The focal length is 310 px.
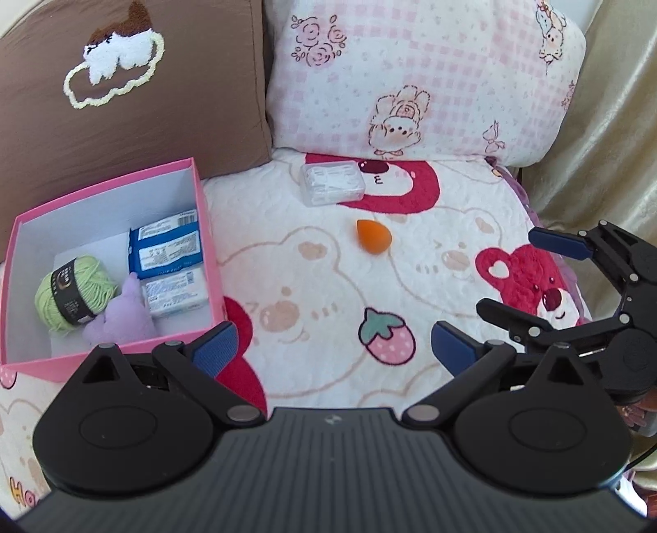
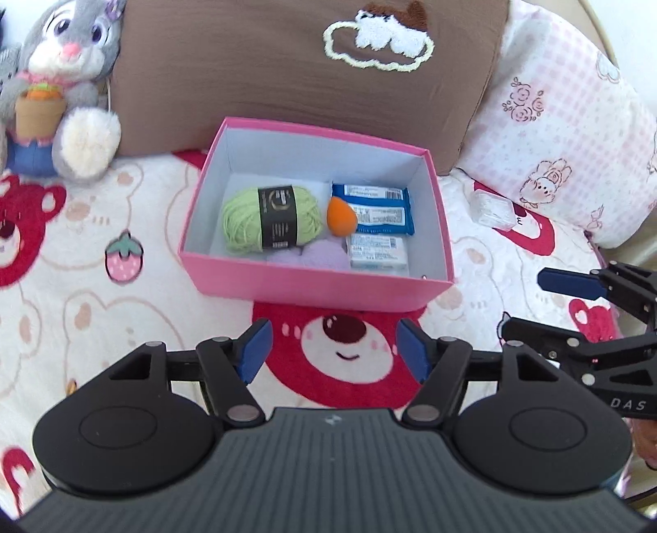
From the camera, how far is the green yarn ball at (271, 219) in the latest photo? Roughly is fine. Roughly 35 cm.
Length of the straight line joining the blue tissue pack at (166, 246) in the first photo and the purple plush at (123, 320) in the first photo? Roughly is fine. Around 11 cm.
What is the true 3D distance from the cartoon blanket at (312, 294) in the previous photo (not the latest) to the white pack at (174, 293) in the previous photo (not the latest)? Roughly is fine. Best guess: 17 cm.
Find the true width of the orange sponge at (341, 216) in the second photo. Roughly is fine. Close to 4 cm.
